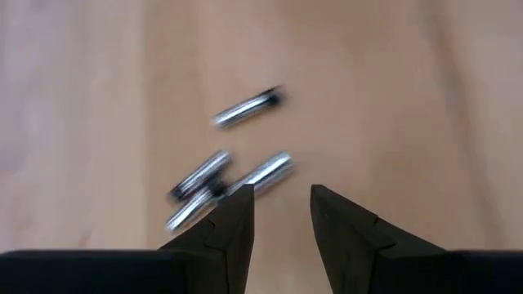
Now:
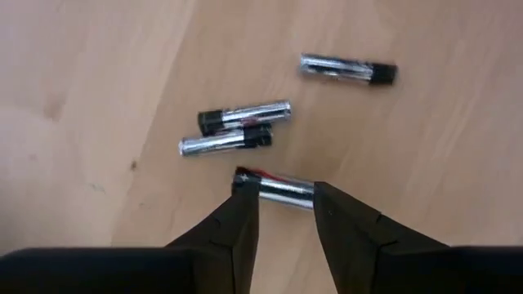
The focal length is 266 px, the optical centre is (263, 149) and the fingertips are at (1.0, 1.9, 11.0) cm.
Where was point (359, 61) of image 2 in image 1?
[253, 97]
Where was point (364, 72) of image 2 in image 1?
[259, 103]
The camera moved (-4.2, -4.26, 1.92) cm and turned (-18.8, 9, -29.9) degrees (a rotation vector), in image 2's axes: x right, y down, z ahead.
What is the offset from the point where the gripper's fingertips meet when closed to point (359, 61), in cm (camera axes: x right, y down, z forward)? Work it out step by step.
In image 1: (253, 97)
Lens distortion: small
Without the rotation = (253, 97) rotated by (18.8, -9, 29.9) degrees = (264, -10)
Parallax in x = 264 - 359 = -95 px
Pixels from centre = 264 - 263 = 1 px
Depth = (focal length * move right - pixels from centre * move ahead) / parallax = (266 * (-4.2) - 1 * 1.92) / (-95) = (-1117.2 - 1.92) / (-95) = -1119.12 / (-95) = 11.8 cm
Right of the camera = (x - centre x) * depth / focal length = (359 - 263) * 11.8 / 266 = 4.3 cm
Down from the camera = (y - centre y) * depth / focal length = (61 - 149) * 11.8 / 266 = -3.9 cm
From the fingertips = (right, down, depth) - fingertips = (4.3, -3.9, 11.8) - (1.0, 1.9, 11.0) = (3.3, -5.8, 0.8) cm
Would closing now pinch that exact spot? no
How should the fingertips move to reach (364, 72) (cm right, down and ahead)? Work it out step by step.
In image 1: (259, 103)
Lens distortion: small
Without the rotation = (259, 103) rotated by (18.8, -9, 29.9) degrees = (267, 1)
Parallax in x = 267 - 364 = -97 px
Pixels from centre = 267 - 263 = 4 px
Depth = (focal length * move right - pixels from centre * move ahead) / parallax = (266 * (-4.2) - 4 * 1.92) / (-97) = (-1117.2 - 7.68) / (-97) = -1124.88 / (-97) = 11.6 cm
Right of the camera = (x - centre x) * depth / focal length = (364 - 263) * 11.6 / 266 = 4.4 cm
Down from the camera = (y - centre y) * depth / focal length = (72 - 149) * 11.6 / 266 = -3.4 cm
From the fingertips = (right, down, depth) - fingertips = (4.4, -3.4, 11.6) - (1.0, 1.9, 11.0) = (3.4, -5.3, 0.6) cm
Would closing now pinch that exact spot? no
